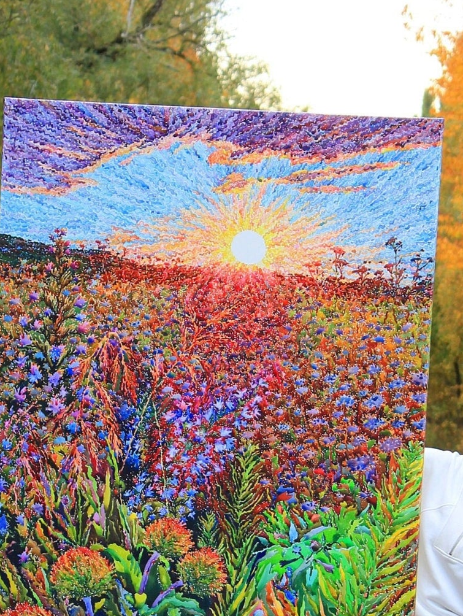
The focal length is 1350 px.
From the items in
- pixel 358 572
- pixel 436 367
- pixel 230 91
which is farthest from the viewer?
pixel 436 367

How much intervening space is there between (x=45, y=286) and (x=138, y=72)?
75.2 ft

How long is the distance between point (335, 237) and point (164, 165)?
1.69ft

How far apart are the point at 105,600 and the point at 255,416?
2.16ft

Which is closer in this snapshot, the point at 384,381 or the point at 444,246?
the point at 384,381

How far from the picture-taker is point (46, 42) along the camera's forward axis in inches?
740

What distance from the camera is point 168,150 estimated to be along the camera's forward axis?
12.4ft

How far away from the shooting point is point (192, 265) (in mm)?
3785

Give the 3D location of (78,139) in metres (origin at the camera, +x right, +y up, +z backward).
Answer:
(-0.42, 0.46, -3.76)

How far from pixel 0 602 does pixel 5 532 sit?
0.19m

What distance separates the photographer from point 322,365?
376 centimetres

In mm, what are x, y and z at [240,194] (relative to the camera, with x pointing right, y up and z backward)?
(26, 312, -3763)

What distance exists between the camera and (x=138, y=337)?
150 inches

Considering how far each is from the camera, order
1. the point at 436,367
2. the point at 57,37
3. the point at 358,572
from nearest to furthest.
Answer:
1. the point at 358,572
2. the point at 57,37
3. the point at 436,367

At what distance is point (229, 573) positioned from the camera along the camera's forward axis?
12.2 ft

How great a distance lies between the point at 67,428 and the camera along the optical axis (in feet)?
12.4

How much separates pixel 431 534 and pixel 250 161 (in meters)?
1.17

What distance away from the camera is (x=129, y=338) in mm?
3817

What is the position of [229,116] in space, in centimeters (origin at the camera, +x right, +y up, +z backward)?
(-1, 53, -379)

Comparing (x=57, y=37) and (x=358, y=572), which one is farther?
(x=57, y=37)

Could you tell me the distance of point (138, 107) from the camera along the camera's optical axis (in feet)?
12.7

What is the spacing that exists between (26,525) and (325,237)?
3.79 feet

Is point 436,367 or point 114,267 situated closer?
point 114,267
